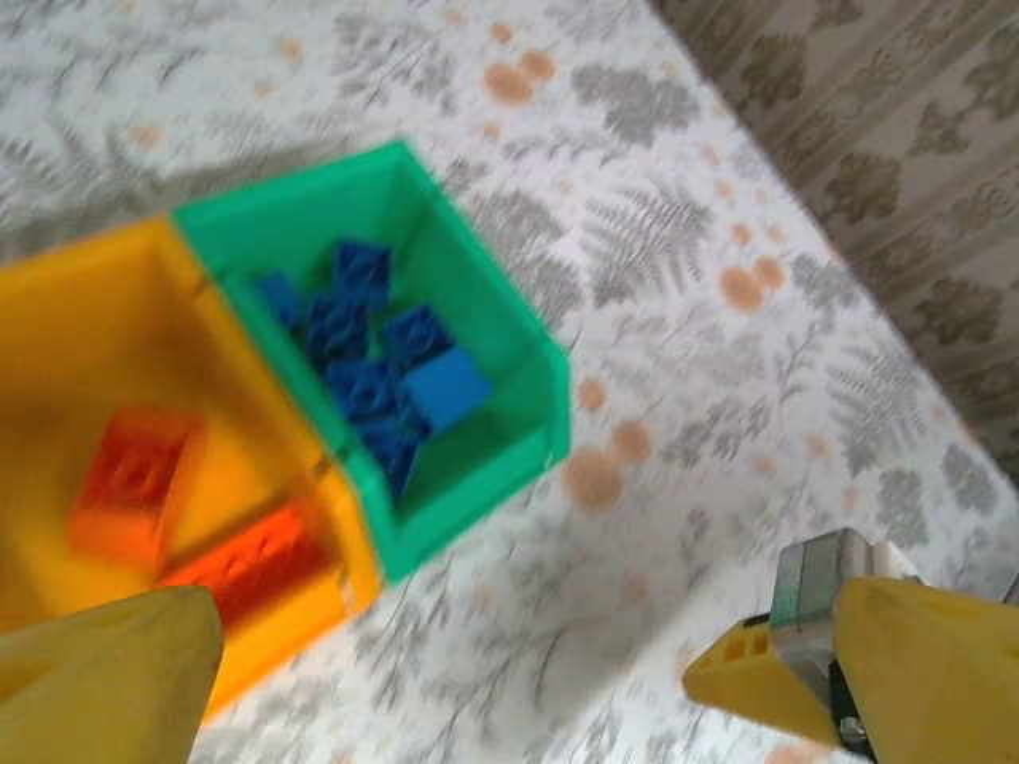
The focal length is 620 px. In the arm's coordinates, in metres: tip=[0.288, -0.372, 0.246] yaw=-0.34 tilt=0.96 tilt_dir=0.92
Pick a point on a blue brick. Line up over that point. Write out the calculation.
Blue brick: pixel (416, 338)
Going straight down, the gripper lands at: (331, 655)
Offset right in the image ≈ 0.024 m
Offset up in the image ≈ 0.160 m
Image right, in the arm's axes = (cos(yaw), sin(yaw)) = (cos(-0.34), sin(-0.34)) = (0.943, -0.333)
Image up, in the arm's axes = (-sin(yaw), cos(yaw)) = (0.333, 0.943)
Move = offset right × image right + offset up × image up = 0.024 × (0.943, -0.333) + 0.160 × (0.333, 0.943) = (0.076, 0.143) m
Target = tip + move = (0.288, -0.372) + (0.076, 0.143) = (0.364, -0.229) m
Length of the move = √(0.076² + 0.143²) = 0.162 m
Lined up before moving (within 0.02 m)? 0.162 ≥ 0.02, so no
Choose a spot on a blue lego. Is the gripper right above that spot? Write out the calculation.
Blue lego: pixel (448, 385)
Going straight down, the gripper lands at: (331, 655)
Offset right in the image ≈ 0.039 m
Offset up in the image ≈ 0.127 m
Image right, in the arm's axes = (cos(yaw), sin(yaw)) = (cos(-0.34), sin(-0.34)) = (0.943, -0.333)
Image up, in the arm's axes = (-sin(yaw), cos(yaw)) = (0.333, 0.943)
Move = offset right × image right + offset up × image up = 0.039 × (0.943, -0.333) + 0.127 × (0.333, 0.943) = (0.079, 0.107) m
Target = tip + move = (0.288, -0.372) + (0.079, 0.107) = (0.367, -0.265) m
Length of the move = √(0.079² + 0.107²) = 0.133 m
Lined up (within 0.02 m)? 0.133 ≥ 0.02, so no
